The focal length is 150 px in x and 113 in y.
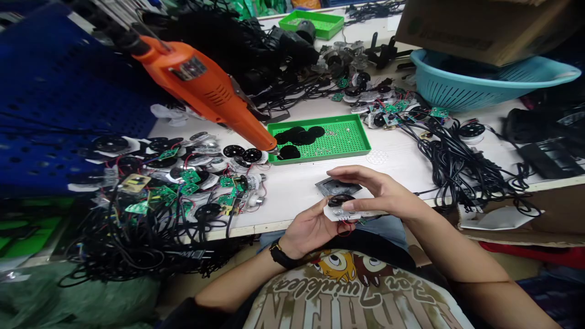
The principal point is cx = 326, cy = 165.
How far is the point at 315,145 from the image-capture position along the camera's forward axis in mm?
384

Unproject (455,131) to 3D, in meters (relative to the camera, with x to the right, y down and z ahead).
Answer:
(0.344, -0.122, 0.392)

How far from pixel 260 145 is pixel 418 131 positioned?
0.394 meters

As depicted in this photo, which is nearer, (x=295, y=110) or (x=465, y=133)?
(x=465, y=133)

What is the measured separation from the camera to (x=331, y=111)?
1.469 feet

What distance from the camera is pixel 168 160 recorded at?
0.962 feet

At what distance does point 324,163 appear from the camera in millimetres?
369

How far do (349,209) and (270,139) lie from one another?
0.175 m

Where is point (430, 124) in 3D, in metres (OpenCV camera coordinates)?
(0.276, -0.146, 0.391)

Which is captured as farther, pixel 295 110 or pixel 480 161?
pixel 295 110

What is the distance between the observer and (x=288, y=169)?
370 millimetres

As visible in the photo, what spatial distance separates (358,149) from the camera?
374 mm

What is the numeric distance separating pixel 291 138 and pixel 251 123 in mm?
216

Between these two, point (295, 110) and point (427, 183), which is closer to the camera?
point (427, 183)

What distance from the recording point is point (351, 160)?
0.370m

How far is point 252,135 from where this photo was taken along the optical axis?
0.190 metres

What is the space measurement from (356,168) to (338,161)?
16.0 cm

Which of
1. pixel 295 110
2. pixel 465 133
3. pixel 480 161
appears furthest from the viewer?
pixel 295 110

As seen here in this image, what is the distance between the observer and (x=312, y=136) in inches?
15.26

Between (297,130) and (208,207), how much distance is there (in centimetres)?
30.5

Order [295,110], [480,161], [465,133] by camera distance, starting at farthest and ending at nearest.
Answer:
[295,110] → [465,133] → [480,161]

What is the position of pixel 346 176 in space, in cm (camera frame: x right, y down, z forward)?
(3.5, 2.5, 26.1)

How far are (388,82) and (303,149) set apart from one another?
1.316 ft
